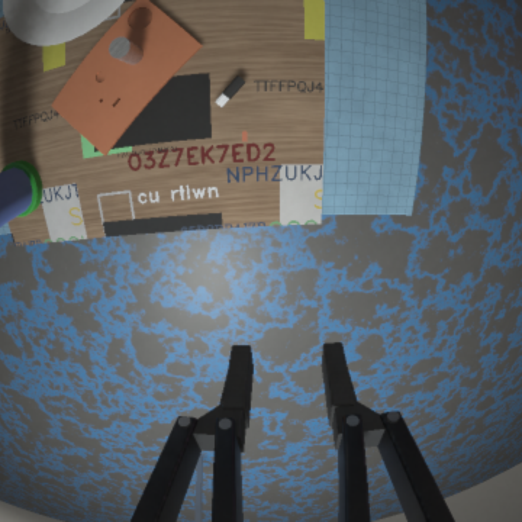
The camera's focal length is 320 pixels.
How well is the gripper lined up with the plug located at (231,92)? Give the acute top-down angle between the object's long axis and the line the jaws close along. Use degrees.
46

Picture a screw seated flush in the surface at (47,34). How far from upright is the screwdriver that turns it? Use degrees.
13

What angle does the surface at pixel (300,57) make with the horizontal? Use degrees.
0

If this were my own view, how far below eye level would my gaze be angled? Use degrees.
64

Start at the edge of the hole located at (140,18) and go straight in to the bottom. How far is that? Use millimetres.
5

